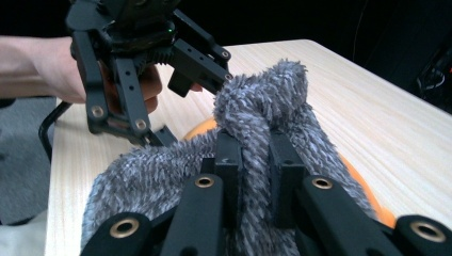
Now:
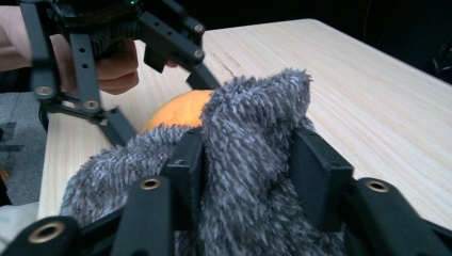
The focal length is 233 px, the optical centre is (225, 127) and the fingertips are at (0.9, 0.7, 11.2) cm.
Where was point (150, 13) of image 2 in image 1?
[183, 40]
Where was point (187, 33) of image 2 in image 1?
[213, 58]
